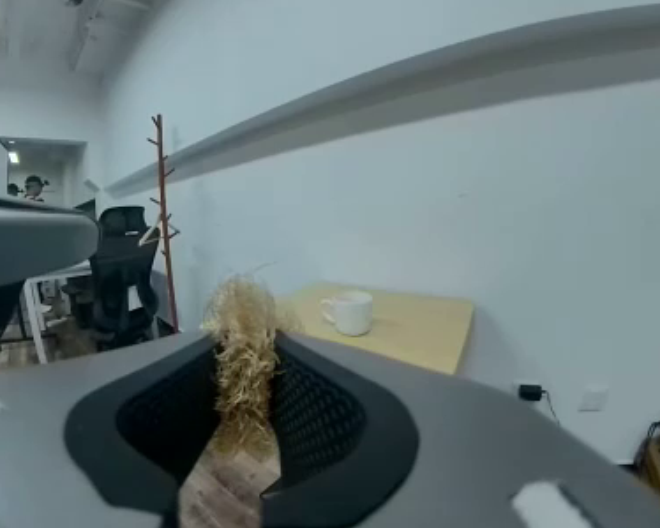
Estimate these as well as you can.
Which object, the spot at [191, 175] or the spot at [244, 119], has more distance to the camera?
the spot at [191, 175]
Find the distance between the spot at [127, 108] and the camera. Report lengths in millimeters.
around 1630 millimetres
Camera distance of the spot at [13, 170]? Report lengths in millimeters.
around 2683 millimetres
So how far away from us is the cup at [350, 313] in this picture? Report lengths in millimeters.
around 668 millimetres
